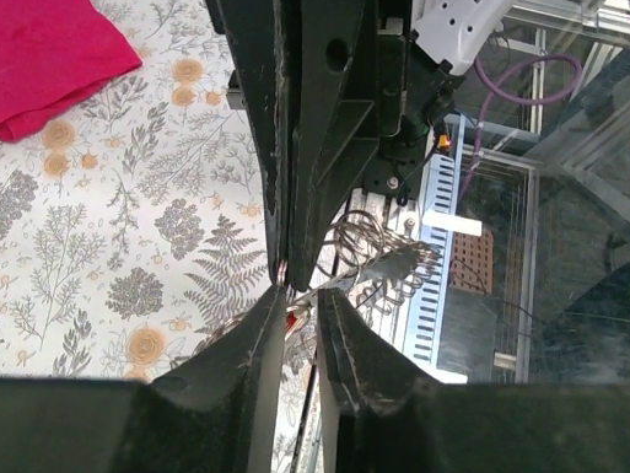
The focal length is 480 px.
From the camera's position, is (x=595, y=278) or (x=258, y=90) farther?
(x=595, y=278)

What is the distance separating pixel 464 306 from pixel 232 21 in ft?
1.566

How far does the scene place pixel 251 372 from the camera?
0.263 feet

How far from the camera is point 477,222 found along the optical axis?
0.594 meters

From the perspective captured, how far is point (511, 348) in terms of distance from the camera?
544 mm

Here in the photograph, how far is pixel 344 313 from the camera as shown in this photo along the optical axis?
0.115 m

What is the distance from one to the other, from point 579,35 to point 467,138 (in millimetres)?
274

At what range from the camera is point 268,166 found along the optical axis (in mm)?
161

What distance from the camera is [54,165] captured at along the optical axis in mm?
571

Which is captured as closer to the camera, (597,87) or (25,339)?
(25,339)

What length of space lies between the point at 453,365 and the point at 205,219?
1.080 ft

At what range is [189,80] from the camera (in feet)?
2.055

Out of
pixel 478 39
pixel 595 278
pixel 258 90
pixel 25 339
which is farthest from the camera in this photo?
pixel 595 278

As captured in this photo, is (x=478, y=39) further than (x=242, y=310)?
No

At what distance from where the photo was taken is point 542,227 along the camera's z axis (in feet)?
1.968

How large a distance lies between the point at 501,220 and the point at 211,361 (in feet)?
1.882

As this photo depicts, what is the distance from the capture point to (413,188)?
596 millimetres

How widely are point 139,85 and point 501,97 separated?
1.613 ft

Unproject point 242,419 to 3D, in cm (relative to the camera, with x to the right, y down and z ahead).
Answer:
(-0.9, 2.3, 6.0)

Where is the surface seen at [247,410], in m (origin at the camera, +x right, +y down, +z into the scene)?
(-0.009, 0.024, 0.066)

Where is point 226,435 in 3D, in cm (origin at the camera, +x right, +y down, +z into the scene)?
(-0.9, 2.1, 4.9)

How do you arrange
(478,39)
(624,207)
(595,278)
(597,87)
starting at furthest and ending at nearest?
(597,87) > (624,207) > (595,278) > (478,39)

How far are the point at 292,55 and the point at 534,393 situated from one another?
0.140 meters
